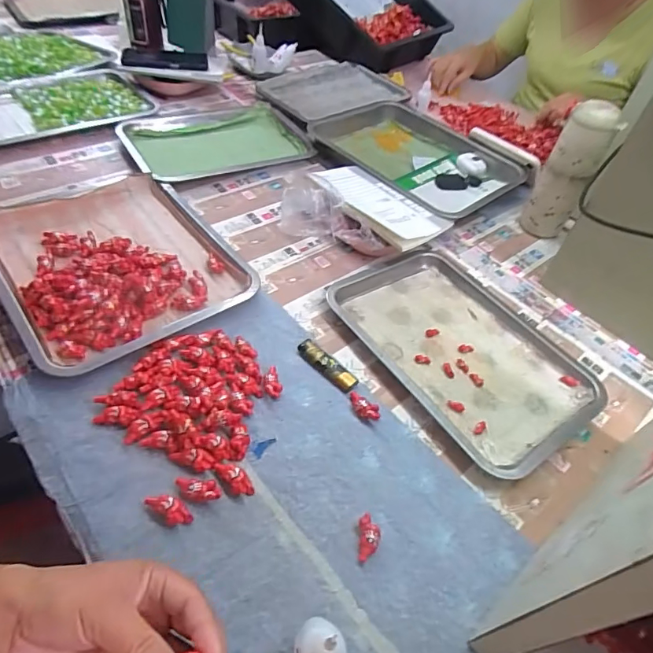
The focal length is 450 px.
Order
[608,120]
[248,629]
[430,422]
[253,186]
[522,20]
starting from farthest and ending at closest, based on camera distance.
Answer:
[522,20]
[253,186]
[608,120]
[430,422]
[248,629]

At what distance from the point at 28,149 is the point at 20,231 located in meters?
0.24

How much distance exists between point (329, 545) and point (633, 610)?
0.772ft

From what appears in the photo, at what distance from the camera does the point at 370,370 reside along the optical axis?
0.53m

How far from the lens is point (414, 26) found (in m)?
1.18

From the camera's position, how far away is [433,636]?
14.11 inches

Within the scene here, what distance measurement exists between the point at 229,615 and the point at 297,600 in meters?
0.05

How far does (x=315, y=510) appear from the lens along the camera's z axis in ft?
1.36

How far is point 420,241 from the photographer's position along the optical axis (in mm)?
641

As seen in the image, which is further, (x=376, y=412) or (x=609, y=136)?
(x=609, y=136)

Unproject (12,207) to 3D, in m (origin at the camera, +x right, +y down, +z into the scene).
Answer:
(-0.419, -0.159, 0.605)

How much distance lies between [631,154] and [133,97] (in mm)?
841

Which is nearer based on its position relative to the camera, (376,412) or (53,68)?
(376,412)

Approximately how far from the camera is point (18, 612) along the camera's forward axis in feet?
0.90

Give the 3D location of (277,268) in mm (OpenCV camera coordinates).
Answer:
(-68, -80, 626)

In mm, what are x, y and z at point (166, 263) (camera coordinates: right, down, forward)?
(-207, -81, 587)

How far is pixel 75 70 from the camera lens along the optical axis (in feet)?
3.01

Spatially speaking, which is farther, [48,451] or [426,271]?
[426,271]

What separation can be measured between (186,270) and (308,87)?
0.64 m

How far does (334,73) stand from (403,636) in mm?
1110

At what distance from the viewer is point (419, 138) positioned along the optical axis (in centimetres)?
92.3

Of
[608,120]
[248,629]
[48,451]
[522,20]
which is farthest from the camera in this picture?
[522,20]

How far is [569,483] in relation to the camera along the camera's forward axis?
1.528ft
